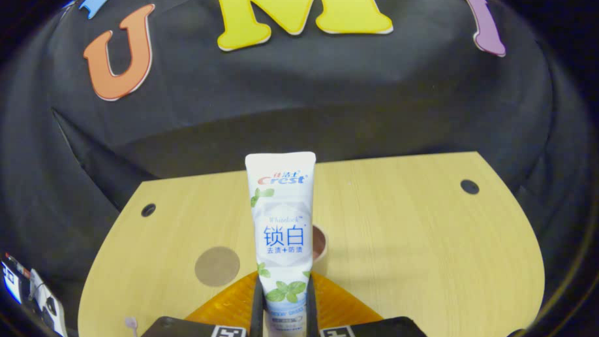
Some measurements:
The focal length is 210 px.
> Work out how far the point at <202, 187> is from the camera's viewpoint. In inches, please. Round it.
22 inches
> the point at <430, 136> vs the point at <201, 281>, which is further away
the point at <430, 136>
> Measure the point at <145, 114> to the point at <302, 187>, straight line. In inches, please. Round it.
21 inches
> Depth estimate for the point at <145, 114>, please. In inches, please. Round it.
17 inches
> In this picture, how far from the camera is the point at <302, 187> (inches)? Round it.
5 inches
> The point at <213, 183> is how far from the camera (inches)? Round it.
22 inches
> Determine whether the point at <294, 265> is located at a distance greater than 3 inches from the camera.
yep
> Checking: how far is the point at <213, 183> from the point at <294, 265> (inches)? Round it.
20 inches
